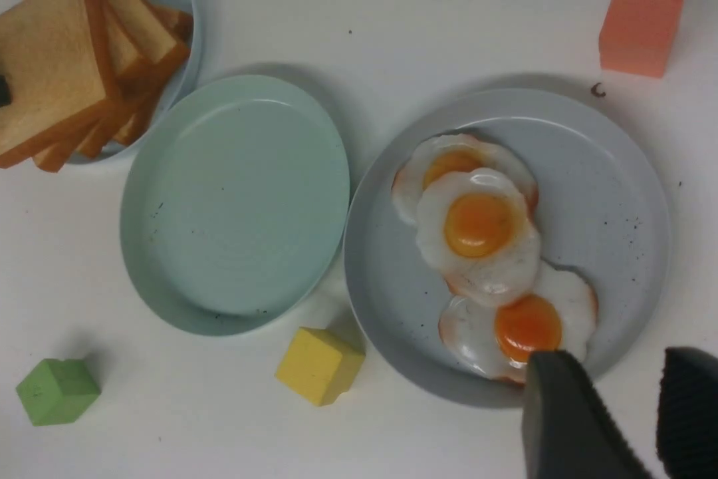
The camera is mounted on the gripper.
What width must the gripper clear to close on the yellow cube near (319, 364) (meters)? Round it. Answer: 0.05 m.
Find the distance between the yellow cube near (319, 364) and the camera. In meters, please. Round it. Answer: 0.36 m.
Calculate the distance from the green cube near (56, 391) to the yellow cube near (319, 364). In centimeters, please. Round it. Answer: 21 cm.
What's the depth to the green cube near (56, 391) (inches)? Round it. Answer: 17 in.
